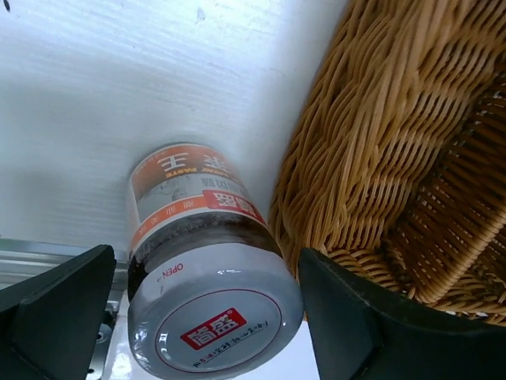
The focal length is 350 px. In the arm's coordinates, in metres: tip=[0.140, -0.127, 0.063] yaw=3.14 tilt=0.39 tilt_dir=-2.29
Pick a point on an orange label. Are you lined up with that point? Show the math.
Orange label: at (177, 166)
Going straight down, the gripper lands at: (204, 254)
Gap right in the image: about -0.005 m
Gap up in the image: about 0.030 m
Image right, in the arm's axes = (cos(yaw), sin(yaw)) = (cos(3.14), sin(3.14)) = (-1.000, 0.002)
Image up, in the arm's axes = (-sin(yaw), cos(yaw)) = (-0.002, -1.000)
Move = gap right * image right + gap up * image up = -0.005 * (-1.000, 0.002) + 0.030 * (-0.002, -1.000) = (0.005, -0.030) m
Target = tip + move = (0.140, -0.127) + (0.005, -0.030) = (0.145, -0.157) m
Distance to move = sqrt(0.005^2 + (-0.030)^2) = 0.030 m
Lined up (within 0.02 m)? 0.030 >= 0.02, so no
